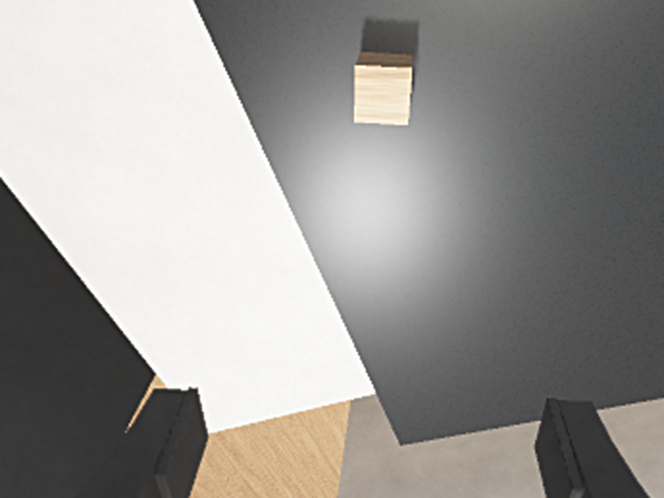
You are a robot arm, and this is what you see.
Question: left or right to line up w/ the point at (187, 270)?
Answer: Left.

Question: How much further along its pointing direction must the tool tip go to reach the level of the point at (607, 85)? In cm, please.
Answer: 24.3 centimeters.

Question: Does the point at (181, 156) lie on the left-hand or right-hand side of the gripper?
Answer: Left.

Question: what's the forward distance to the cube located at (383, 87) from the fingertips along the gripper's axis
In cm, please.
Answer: 22.0 centimeters.

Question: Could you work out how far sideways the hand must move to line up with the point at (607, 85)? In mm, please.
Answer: 112 millimeters right.

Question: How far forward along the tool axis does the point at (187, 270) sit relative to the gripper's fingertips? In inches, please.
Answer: 9.9 inches.

